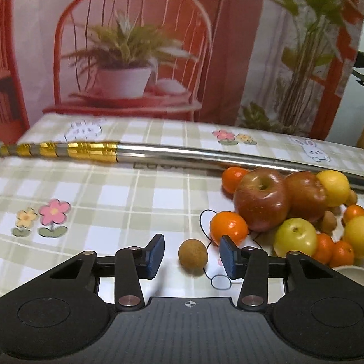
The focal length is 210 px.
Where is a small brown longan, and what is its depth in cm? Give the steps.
Pixel: (193, 251)
Edge pixels: (178, 254), (207, 254)
Size in pixels = 207 - 178 = 29 px
Physical size ≈ 2.6 cm
Distance from the camera = focal length * physical size / size in pixels = 210 * 2.6 / 29 = 18.8 cm
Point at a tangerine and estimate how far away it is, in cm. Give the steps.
Pixel: (228, 227)
Edge pixels: (209, 228), (248, 228)
Size in pixels = 248 - 209 = 39 px
Physical size ≈ 3.7 cm
Distance from the camera = focal length * physical size / size in pixels = 210 * 3.7 / 39 = 19.9 cm
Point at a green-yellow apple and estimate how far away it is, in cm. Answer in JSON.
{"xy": [295, 236], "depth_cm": 17.7}
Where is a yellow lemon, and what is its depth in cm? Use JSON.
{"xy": [333, 188], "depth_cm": 23.7}
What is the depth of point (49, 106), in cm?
46.3
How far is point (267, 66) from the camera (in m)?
0.478
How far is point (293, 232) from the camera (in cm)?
18.0
